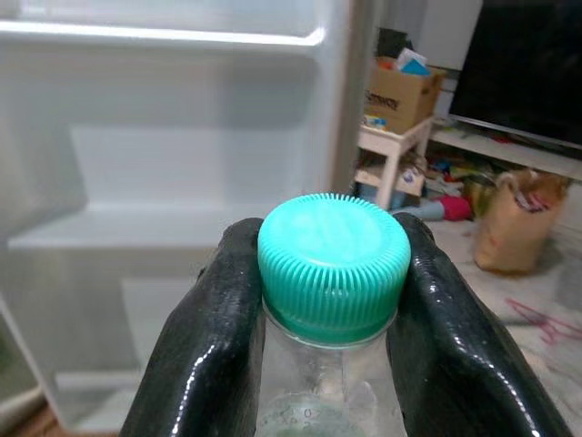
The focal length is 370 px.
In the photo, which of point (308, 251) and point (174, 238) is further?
point (174, 238)

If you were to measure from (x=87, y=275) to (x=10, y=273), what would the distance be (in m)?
0.086

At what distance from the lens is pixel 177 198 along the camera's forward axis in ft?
1.468

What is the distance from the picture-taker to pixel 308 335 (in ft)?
0.235

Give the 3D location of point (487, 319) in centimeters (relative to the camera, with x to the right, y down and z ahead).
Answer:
(3.3, 1.8, 6.2)

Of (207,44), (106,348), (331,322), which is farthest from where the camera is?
(106,348)

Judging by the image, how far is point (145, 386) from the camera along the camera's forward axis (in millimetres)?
56

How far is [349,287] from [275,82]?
0.338 meters

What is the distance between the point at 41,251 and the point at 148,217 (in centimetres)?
12.1

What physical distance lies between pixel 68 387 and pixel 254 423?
1.912ft

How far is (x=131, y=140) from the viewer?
40.6 centimetres

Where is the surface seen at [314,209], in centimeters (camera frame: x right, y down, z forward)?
(0.5, -0.1, 8.2)

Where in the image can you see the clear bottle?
[332, 301]

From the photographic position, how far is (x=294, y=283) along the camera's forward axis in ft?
0.220

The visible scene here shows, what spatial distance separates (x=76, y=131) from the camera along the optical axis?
0.397m

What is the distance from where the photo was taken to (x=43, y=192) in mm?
417

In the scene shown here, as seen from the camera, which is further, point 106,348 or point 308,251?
point 106,348

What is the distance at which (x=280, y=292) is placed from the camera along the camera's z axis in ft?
0.228
